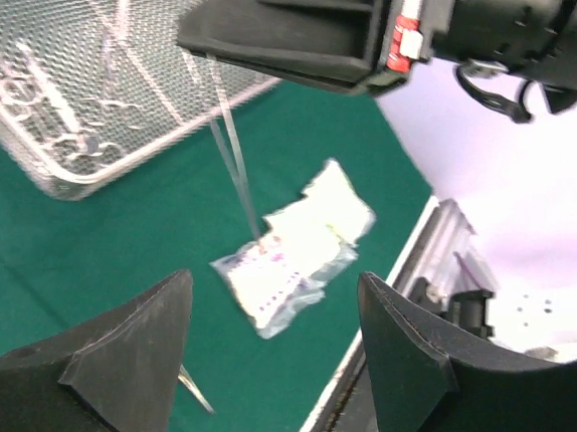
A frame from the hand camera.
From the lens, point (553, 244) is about 70.9 cm away.
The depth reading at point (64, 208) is 34.9 cm.
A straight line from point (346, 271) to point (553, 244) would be 43.9 cm long.
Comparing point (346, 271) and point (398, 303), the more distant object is point (346, 271).
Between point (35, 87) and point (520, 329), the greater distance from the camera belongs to point (520, 329).
